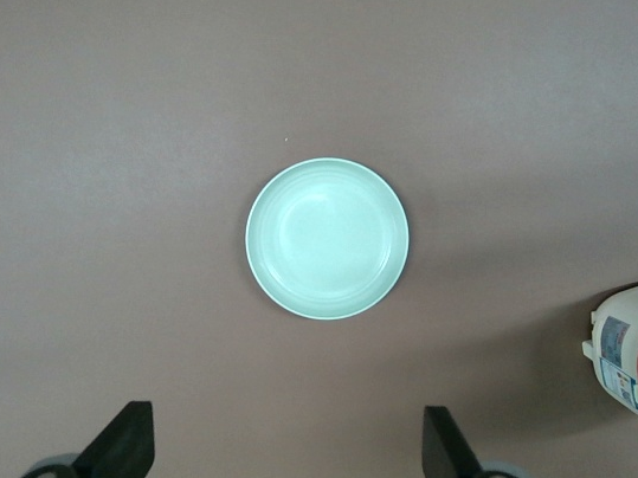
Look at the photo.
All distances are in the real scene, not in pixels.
Next, the distance between the spot at pixel <519, 327> and the spot at pixel <637, 246>.
Straight line: 168 mm.
Find the distance between the spot at pixel <368, 425> and the camera.
584 mm.
Tell me how far it is between the spot at pixel <378, 130> and the spot at pixel <380, 409>.
They're about 348 mm apart.
Estimate the distance between the camera and the spot at pixel <519, 327>.
I'd say 565 mm.
distance camera the spot at pixel <637, 246>
Looks like 548 mm.
Let me know the depth of the spot at pixel <378, 130>.
The depth is 538 mm.
Under 300 mm from the camera, the spot at pixel <380, 409>?
no
please estimate depth for the spot at pixel <569, 407>
Somewhere near 578 mm.
